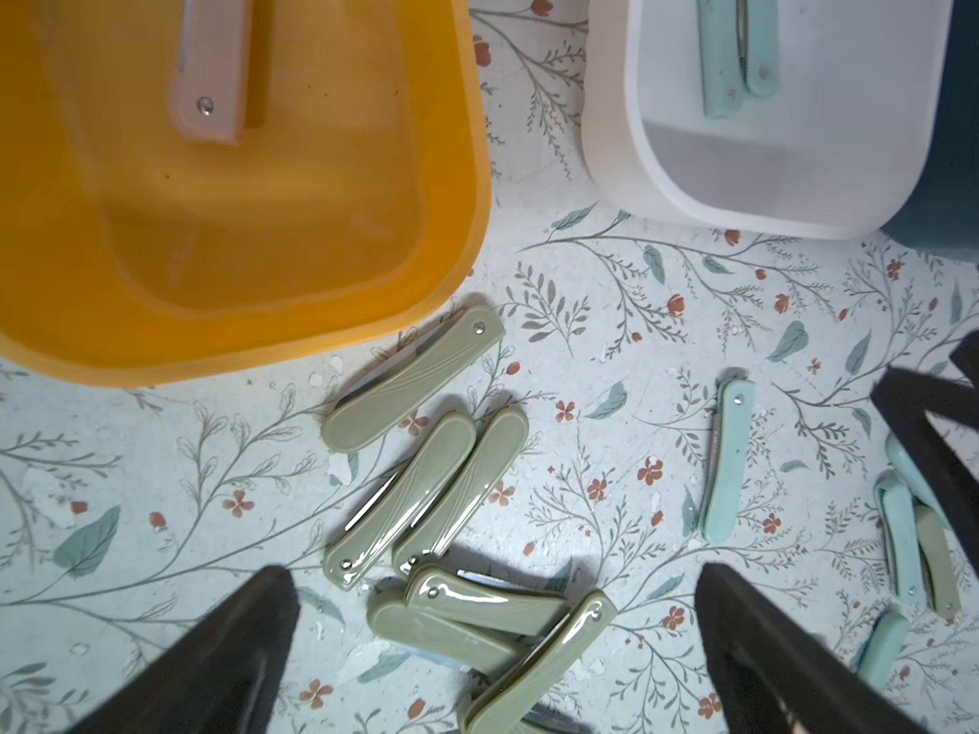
[INFO] left or right from the fingertips to the green knives at (399, 496): left
[INFO] approach-axis distance from the fingertips to the loose teal knives at (900, 535) (inches): 5.9
[INFO] TCP lateral offset to the loose teal knives at (900, 535) (inches; positive means right): 10.8
[INFO] approach-axis distance from the fingertips to the green knives at (399, 496) (inches): 3.9
